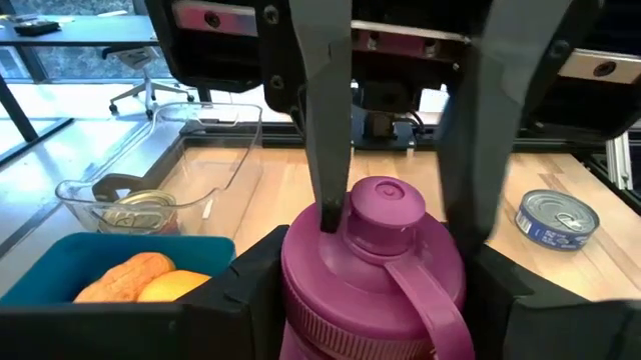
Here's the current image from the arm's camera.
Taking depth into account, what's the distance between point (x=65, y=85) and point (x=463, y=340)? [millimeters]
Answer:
4403 mm
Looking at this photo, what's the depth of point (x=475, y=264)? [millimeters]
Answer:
77 mm
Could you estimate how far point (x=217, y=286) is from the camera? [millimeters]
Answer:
66 mm
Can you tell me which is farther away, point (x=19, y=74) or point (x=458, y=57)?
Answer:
point (x=19, y=74)
